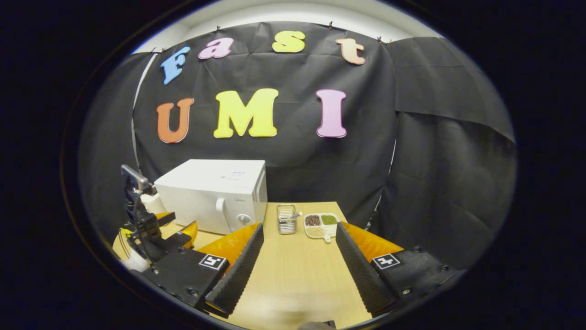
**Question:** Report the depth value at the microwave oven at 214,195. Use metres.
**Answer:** Close to 0.407 m.

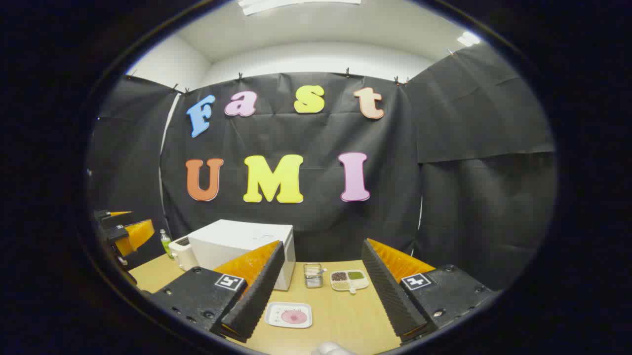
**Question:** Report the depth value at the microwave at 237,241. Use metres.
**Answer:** Close to 0.510 m.

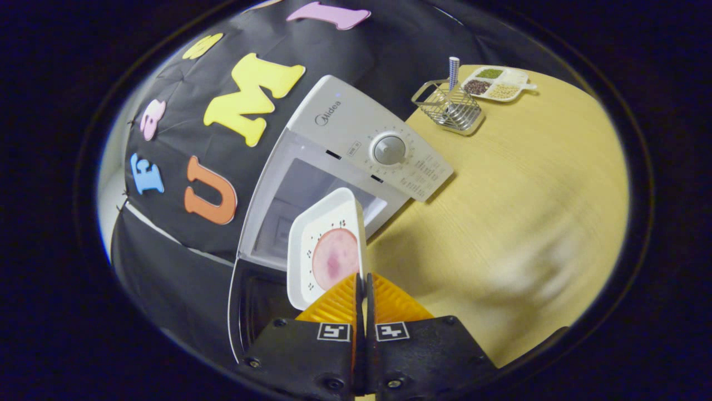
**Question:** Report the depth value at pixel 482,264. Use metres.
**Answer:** Close to 0.171 m.

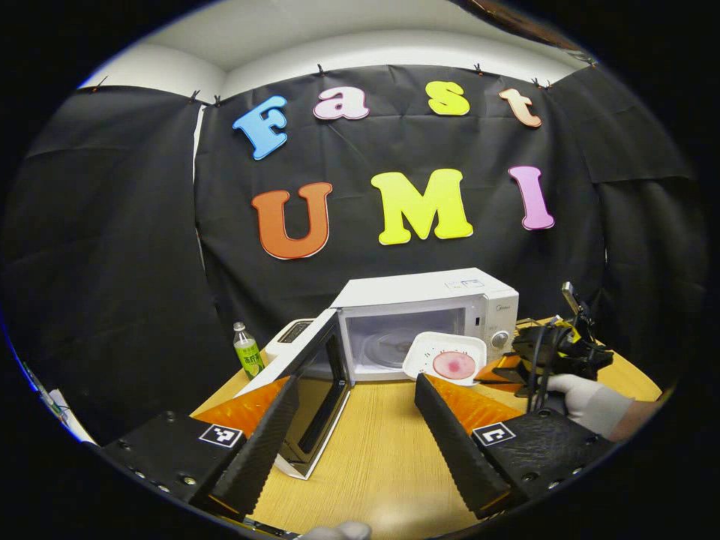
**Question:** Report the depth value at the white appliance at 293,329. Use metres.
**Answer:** Close to 0.549 m.

